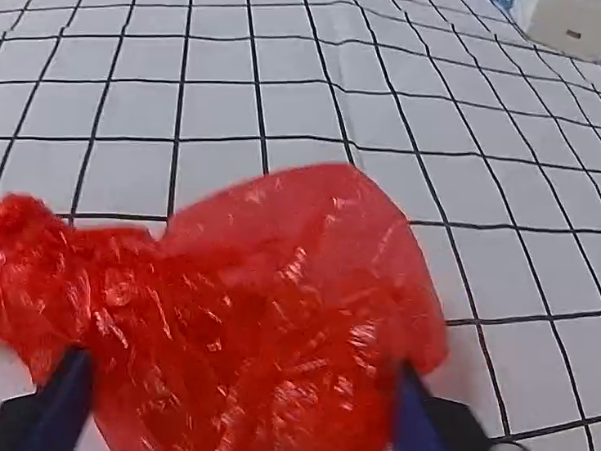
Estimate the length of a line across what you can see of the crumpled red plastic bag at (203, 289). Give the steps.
Actual size ≈ 8.1 cm
Endpoints: (97, 426), (299, 167)
Apparent size = √((299 - 97)² + (426 - 167)²) = 328 px
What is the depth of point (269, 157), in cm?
21.8
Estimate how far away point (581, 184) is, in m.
0.23
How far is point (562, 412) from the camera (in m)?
0.15
